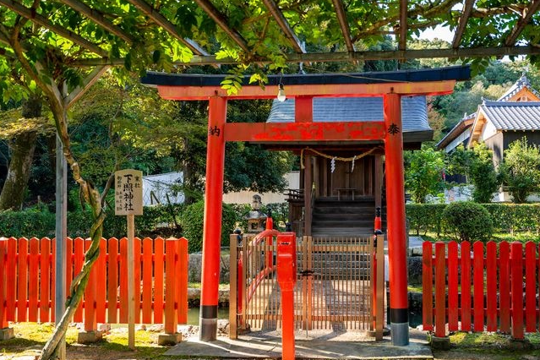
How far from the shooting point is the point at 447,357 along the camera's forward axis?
710cm

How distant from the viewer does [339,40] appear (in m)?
6.08

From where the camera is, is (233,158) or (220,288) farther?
(233,158)

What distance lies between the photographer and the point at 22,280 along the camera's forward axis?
8169 mm

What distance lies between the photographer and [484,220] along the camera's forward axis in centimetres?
1838

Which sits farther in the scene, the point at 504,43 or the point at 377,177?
the point at 377,177

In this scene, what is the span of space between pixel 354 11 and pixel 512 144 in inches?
967

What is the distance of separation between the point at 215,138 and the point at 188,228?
8388 millimetres

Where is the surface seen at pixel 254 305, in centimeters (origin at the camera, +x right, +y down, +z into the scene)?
(-21, 177, 845)

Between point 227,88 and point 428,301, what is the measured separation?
12.2 ft

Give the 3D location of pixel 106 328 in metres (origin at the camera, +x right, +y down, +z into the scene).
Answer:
(-2.25, 2.05, 8.28)

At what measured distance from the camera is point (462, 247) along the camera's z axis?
753cm

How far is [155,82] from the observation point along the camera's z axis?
8.53 meters

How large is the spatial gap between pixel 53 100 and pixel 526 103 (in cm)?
3139

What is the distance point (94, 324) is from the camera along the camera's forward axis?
309 inches

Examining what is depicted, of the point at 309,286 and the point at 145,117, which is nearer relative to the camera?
the point at 309,286

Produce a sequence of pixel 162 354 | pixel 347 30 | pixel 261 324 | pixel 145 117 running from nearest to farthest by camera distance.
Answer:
pixel 347 30, pixel 162 354, pixel 261 324, pixel 145 117

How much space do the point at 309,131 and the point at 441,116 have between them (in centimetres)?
3679

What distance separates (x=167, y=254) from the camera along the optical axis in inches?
308

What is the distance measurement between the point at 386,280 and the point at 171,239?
5.91 meters

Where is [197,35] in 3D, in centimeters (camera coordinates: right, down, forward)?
(-73, -146, 599)

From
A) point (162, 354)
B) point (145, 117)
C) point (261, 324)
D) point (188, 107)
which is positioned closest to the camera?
point (162, 354)

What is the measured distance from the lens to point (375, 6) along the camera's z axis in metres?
5.71
